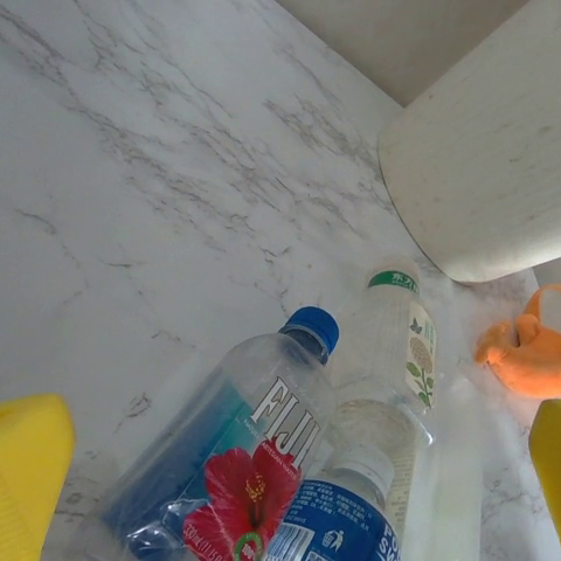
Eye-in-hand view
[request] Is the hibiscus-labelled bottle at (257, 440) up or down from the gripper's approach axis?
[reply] down
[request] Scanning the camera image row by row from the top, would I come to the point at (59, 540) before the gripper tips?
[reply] No.
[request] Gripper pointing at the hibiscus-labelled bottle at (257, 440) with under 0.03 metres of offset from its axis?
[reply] No.
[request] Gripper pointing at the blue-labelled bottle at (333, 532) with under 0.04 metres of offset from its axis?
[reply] No.
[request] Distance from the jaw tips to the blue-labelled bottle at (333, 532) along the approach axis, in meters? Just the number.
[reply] 0.041
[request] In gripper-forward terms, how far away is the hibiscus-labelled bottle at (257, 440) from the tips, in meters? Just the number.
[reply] 0.058
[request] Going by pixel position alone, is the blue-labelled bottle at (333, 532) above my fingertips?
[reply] No.
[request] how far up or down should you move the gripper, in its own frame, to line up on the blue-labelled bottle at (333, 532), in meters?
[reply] 0.107 down
